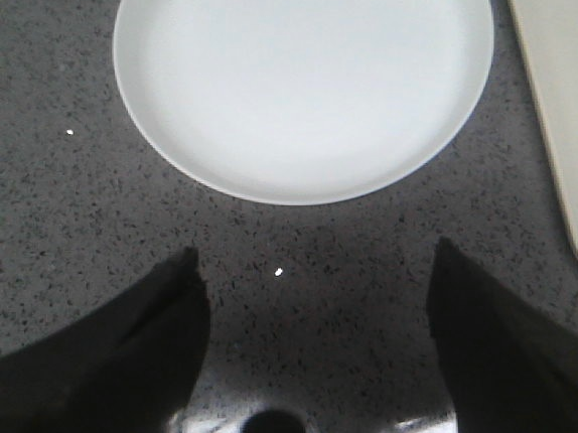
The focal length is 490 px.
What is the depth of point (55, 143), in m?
0.249
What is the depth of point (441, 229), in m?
0.225
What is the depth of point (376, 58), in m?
0.256
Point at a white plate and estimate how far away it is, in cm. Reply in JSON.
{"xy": [303, 63], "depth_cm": 25.7}
